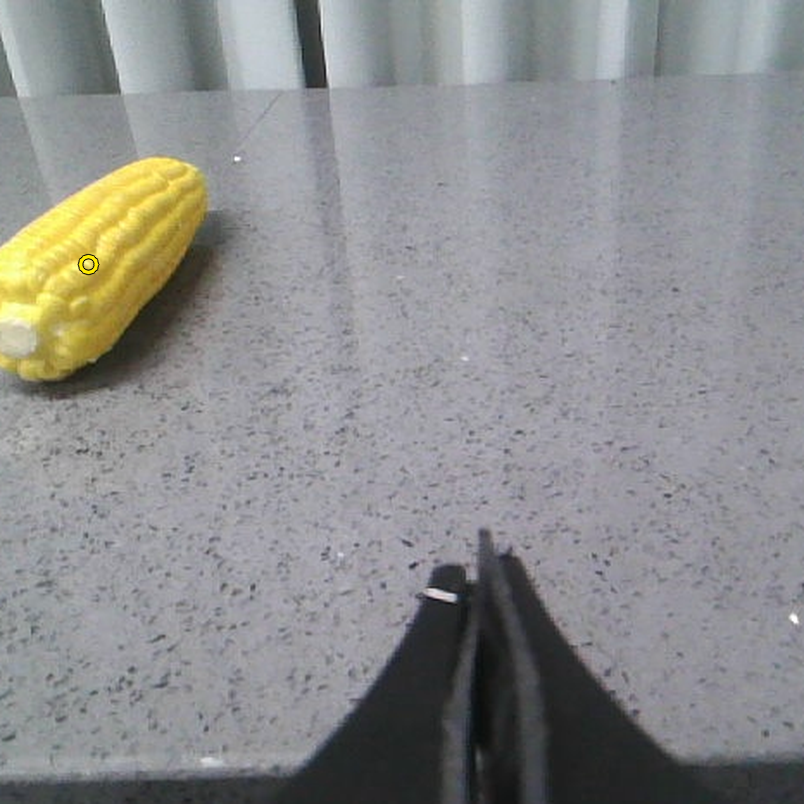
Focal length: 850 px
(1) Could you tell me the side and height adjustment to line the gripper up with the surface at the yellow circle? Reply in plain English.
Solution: Approximately 13.1 centimeters left and 1.0 centimeters up.
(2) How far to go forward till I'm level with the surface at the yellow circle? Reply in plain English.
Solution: 18.6 centimeters ahead.
